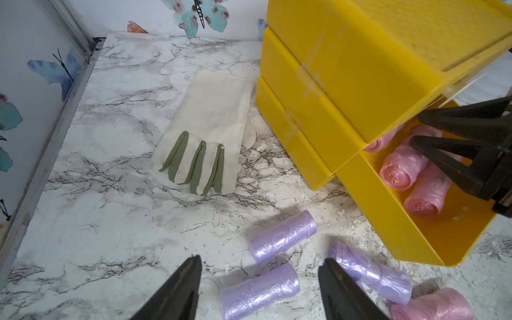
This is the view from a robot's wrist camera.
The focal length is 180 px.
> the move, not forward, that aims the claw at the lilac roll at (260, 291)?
0.2 cm right; 15.0 cm down
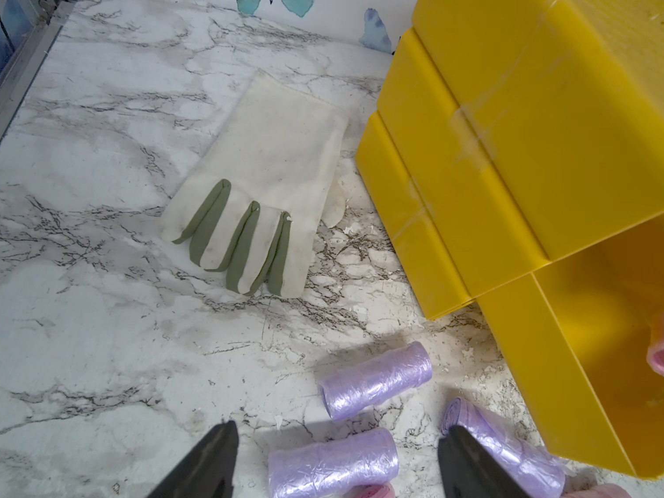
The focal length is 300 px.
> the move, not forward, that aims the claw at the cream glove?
7.6 cm left; 2.1 cm up
